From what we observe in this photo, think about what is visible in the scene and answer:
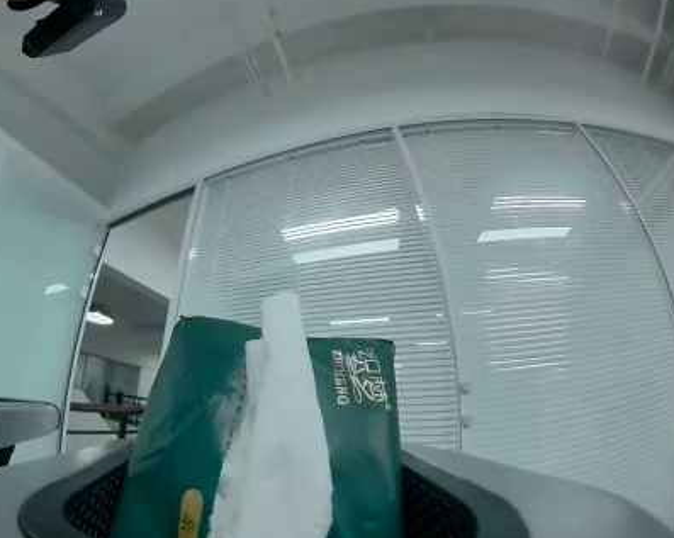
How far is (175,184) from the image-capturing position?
1411 mm

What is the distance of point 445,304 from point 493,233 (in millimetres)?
349

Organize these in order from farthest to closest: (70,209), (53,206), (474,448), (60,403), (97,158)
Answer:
(97,158) > (70,209) > (53,206) > (60,403) > (474,448)

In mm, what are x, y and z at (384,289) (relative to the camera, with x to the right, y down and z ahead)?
(166, 69, 918)

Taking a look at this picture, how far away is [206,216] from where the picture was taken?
1265mm

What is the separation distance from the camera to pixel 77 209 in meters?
1.190

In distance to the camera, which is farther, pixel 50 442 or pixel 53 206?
pixel 53 206

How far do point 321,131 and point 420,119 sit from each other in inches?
20.16

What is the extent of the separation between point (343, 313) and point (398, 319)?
0.183 m

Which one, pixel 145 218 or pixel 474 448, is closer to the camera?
pixel 474 448

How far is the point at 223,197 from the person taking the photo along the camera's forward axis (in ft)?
4.307

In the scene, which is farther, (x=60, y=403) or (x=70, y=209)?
(x=70, y=209)

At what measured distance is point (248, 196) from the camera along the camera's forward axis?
4.203 feet

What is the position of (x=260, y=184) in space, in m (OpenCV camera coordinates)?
(-0.383, -0.460, 1.306)

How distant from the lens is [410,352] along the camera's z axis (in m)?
0.798

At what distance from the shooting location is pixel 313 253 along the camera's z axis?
1.037 meters

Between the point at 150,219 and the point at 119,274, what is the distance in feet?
1.702

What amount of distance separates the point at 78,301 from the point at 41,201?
726mm

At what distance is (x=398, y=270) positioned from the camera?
945 millimetres

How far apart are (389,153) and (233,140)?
98.0cm

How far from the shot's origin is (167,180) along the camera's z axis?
146.9cm

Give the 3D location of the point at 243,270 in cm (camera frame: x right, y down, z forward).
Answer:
(-39.6, 0.0, 105.1)

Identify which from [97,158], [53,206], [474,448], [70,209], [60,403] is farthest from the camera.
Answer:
[97,158]
